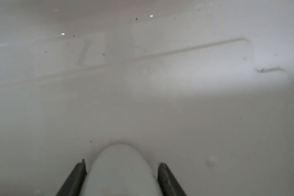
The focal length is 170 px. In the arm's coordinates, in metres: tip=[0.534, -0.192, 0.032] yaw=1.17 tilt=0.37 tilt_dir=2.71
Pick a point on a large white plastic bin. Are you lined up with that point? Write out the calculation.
Large white plastic bin: pixel (151, 0)
Spot straight below the gripper: (120, 164)
Gap right in the image: about 0.016 m
Gap up in the image: about 0.089 m
Image right, in the arm's axes = (cos(yaw), sin(yaw)) = (cos(1.17), sin(1.17)) = (0.390, 0.921)
Image up, in the arm's axes = (-sin(yaw), cos(yaw)) = (-0.921, 0.390)
Move = gap right * image right + gap up * image up = 0.016 * (0.390, 0.921) + 0.089 * (-0.921, 0.390) = (-0.076, 0.049) m
New position = tip + move = (0.534, -0.192) + (-0.076, 0.049) = (0.458, -0.143) m
Distance to move = sqrt((-0.076)^2 + 0.049^2) = 0.090 m
Lined up (within 0.02 m)? 0.090 >= 0.02, so no
